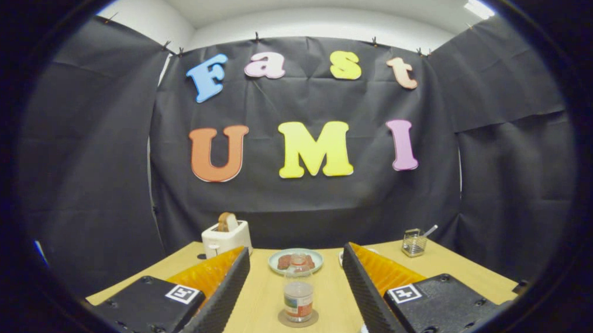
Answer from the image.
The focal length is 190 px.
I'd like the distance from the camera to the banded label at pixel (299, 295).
About 28.4 cm from the camera.

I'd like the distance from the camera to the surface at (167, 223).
About 83.6 cm from the camera.

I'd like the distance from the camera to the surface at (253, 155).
About 89.3 cm from the camera.

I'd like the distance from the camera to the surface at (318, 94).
About 96.5 cm from the camera.

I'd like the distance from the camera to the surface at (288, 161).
About 89.2 cm from the camera.

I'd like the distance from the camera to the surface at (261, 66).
About 99.5 cm from the camera.

